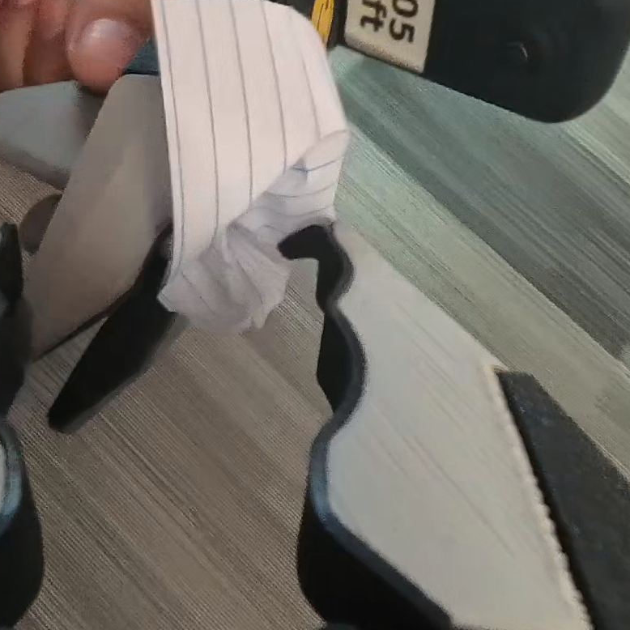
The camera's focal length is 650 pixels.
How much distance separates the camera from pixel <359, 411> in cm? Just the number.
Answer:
9.0
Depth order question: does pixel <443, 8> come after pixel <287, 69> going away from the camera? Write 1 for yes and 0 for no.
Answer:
1
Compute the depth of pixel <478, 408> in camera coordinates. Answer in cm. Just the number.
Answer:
9.4
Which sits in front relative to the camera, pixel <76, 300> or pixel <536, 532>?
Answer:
pixel <536, 532>
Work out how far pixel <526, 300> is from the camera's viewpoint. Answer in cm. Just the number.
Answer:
162.3
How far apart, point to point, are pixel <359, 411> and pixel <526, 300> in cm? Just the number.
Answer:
159.6
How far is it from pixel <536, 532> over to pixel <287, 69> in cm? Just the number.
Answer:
9.3
